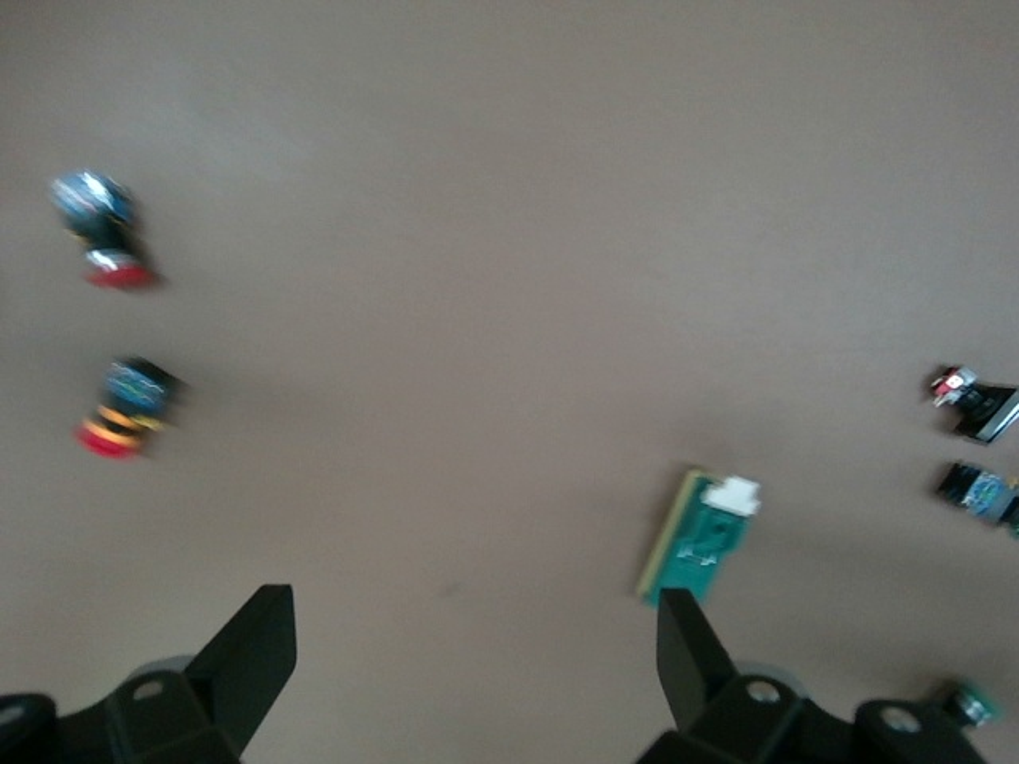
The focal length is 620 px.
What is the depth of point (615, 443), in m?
0.522
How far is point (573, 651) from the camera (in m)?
0.556
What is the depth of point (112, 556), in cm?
52.1
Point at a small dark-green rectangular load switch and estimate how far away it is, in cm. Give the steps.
Position in the image: (699, 538)
Edge pixels: (661, 523), (727, 555)
Apparent size = √((727 − 661)² + (555 − 523)²) = 73 px
Real size ≈ 6.0 cm
Depth = focal length × real size ÷ apparent size = 620 × 6.0 ÷ 73 = 51.0 cm
